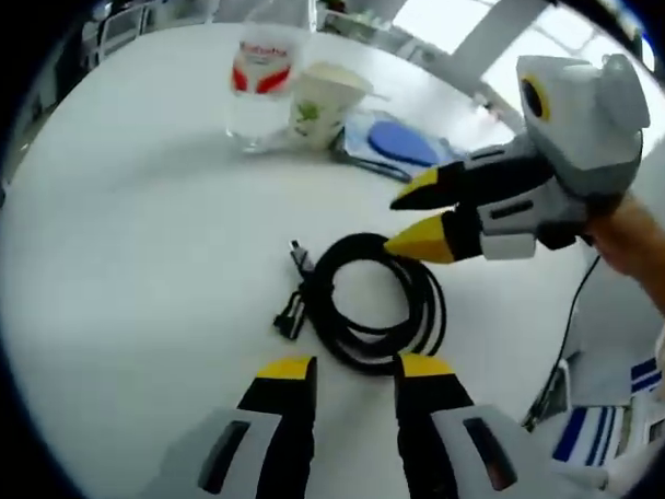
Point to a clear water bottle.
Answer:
(263, 81)

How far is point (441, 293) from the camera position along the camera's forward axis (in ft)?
0.579

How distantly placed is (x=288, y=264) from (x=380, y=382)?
0.350 ft

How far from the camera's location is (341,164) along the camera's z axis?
0.757 feet

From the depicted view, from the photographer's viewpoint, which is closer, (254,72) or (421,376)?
(421,376)

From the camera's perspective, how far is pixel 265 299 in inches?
5.71

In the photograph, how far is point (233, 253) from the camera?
15.1 cm

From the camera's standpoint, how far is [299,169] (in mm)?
208

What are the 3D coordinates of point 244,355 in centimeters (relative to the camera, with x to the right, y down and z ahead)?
(-5.5, 6.3, 12.4)

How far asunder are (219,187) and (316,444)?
20.1cm

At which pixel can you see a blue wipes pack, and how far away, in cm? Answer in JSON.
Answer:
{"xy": [410, 143], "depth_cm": 28.1}

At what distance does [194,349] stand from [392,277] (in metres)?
0.158

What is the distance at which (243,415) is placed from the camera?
0.060 m

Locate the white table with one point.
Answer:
(140, 229)

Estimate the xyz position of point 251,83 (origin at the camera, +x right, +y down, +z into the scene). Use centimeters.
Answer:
(-6.2, -12.2, 13.2)

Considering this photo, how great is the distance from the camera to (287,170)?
7.93 inches

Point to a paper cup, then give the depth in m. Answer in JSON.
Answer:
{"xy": [325, 102], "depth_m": 0.174}

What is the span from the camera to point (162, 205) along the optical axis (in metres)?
0.145

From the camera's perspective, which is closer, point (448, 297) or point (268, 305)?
point (268, 305)

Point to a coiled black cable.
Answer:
[339, 327]

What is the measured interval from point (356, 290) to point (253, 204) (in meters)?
0.104
